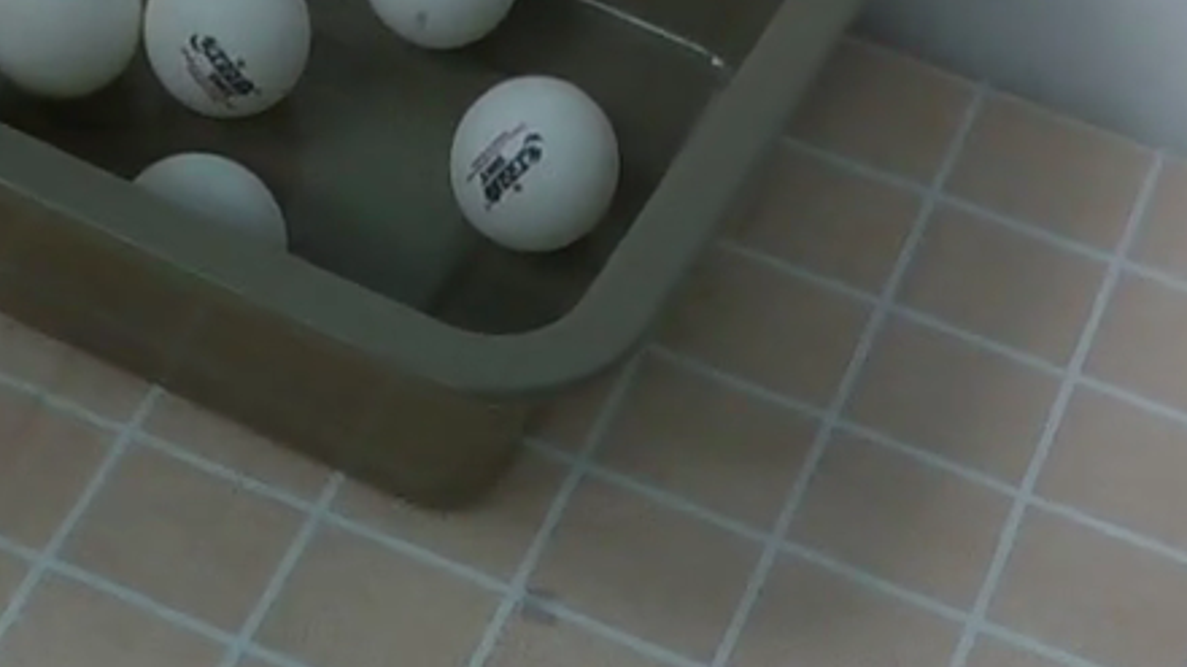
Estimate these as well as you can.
Tell me the distance from the viewpoint to the ball at x=532, y=133.

It's 559 mm away.

need width of the ball at x=532, y=133

Probably around 38 mm.

